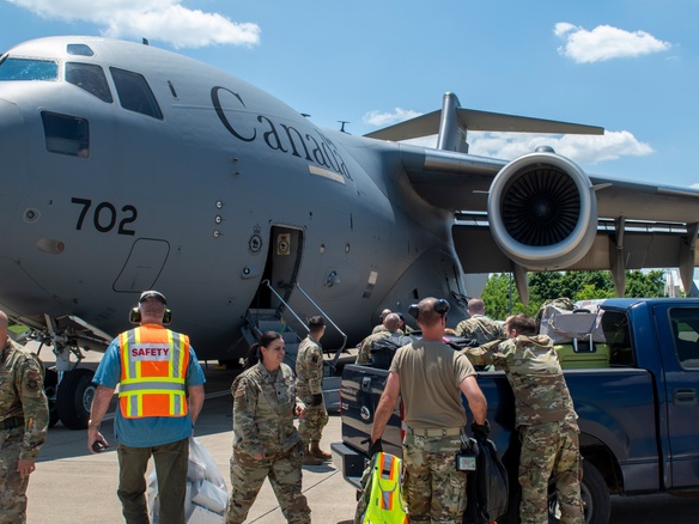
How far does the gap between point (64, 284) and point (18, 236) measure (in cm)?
86

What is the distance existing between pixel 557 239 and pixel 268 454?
9524 millimetres

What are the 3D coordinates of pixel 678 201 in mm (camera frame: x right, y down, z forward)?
(6774, -1252, 15614)

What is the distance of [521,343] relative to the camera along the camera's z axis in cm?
462

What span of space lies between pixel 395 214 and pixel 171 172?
571 cm

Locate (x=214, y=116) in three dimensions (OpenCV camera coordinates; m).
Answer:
(-1.79, -1.94, 10.73)

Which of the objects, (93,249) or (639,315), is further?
(93,249)

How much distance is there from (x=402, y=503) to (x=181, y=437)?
139 cm

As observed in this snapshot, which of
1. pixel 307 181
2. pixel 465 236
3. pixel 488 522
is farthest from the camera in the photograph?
pixel 465 236

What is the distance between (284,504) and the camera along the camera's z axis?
499 cm

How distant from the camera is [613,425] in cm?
484

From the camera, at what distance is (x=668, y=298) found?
547 cm

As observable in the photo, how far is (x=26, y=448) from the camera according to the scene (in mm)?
4490

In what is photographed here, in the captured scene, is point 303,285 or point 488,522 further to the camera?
point 303,285

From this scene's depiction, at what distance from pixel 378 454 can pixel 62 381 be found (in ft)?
23.1

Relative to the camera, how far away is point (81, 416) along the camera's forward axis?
10.1 m

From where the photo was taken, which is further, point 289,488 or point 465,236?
point 465,236

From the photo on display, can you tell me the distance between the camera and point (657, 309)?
5319 mm

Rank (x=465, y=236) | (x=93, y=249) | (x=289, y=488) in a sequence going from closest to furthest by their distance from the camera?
(x=289, y=488)
(x=93, y=249)
(x=465, y=236)

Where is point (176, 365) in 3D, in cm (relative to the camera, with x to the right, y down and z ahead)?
(-103, 62, 472)

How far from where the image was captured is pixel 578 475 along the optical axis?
451 cm

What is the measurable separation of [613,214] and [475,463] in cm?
1355

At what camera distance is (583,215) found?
12.5 m
